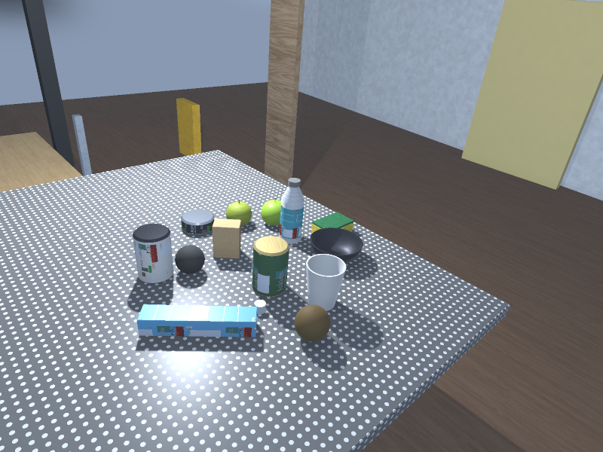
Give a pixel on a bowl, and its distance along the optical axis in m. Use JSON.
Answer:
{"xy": [336, 243], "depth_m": 1.076}

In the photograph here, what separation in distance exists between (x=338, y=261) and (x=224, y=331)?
263 millimetres

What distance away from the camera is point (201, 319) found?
2.496ft

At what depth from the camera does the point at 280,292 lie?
889 mm

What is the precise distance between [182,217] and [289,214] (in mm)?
279

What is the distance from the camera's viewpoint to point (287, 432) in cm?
62.0

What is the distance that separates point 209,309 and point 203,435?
230mm

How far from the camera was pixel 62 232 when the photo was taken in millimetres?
1045

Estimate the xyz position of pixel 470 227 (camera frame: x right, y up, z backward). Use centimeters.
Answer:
(108.2, -0.7, -270.0)

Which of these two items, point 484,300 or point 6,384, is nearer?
point 6,384

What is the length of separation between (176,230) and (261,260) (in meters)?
0.35

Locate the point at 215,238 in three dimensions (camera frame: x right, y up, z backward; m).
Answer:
(-0.197, -0.029, -0.974)

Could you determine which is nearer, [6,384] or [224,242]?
[6,384]

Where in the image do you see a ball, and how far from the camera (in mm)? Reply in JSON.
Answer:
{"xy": [312, 322], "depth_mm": 748}

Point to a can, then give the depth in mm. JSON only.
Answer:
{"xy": [197, 221], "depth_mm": 1072}

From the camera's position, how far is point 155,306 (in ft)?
2.56

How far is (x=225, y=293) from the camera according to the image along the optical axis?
2.912ft

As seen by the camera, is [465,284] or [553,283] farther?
[553,283]

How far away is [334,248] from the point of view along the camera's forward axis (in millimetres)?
1070

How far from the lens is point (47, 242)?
3.279 feet
